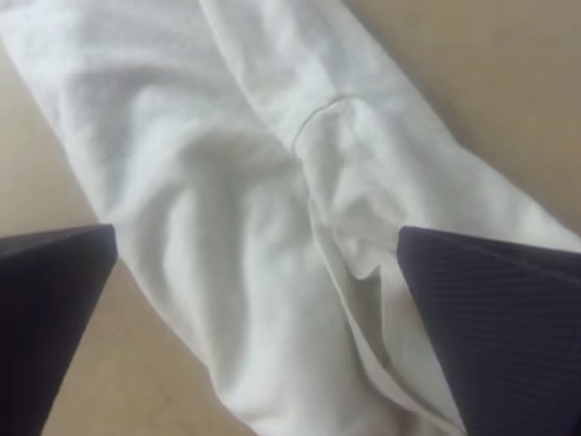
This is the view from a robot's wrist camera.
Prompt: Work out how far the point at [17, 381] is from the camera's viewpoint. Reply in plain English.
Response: The point at [17, 381] sits about 6.7 cm away.

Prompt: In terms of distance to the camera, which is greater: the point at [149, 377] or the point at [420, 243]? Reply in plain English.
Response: I think the point at [149, 377].

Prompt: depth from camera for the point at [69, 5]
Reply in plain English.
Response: The camera is 16.4 cm from the point at [69, 5].

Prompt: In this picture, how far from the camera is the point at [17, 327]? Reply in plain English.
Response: It's about 6.6 cm away.

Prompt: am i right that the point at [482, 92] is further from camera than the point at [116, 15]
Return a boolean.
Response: true

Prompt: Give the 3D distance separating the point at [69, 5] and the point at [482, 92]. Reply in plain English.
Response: Around 19.8 cm.

